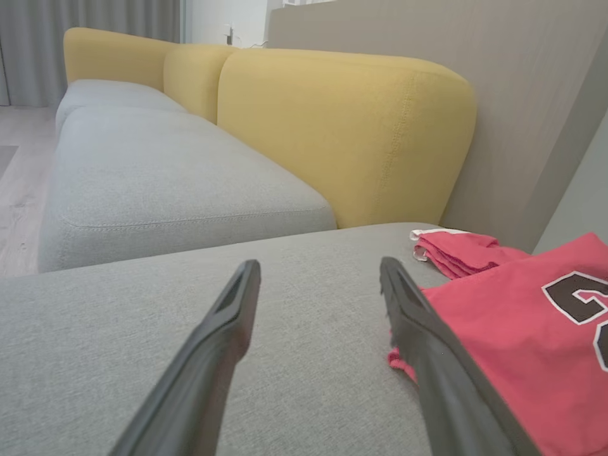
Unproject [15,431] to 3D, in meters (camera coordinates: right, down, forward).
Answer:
(-0.163, 0.115, 0.166)

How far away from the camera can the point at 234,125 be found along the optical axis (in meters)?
1.350

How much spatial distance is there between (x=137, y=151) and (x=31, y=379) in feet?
2.181

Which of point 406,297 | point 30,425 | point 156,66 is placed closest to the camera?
point 406,297

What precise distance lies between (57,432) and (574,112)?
92.1 cm

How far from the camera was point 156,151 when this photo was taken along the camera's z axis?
0.780 m

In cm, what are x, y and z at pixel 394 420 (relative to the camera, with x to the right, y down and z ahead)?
(6.3, 13.5, 20.6)

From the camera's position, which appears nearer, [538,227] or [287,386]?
[287,386]

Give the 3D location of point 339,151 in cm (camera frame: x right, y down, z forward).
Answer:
(8.9, -19.1, 78.0)

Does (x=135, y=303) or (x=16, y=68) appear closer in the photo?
(x=135, y=303)

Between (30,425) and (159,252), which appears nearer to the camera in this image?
(30,425)

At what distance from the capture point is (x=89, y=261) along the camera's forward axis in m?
0.479

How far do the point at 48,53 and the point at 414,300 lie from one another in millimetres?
3807

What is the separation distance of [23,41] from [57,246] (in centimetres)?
331.6

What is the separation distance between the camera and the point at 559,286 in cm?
25.2

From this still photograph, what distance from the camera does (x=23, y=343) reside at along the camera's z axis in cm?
22.2

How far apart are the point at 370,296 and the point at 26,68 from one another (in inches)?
145.95

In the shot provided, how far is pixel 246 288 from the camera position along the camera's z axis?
3.45 inches

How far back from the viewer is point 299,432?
189mm

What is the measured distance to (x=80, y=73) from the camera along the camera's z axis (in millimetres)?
2224

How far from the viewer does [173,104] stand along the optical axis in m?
1.735

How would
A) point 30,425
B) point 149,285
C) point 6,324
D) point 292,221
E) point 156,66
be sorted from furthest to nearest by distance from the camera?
point 156,66, point 292,221, point 149,285, point 6,324, point 30,425

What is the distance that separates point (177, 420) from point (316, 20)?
158.5 centimetres
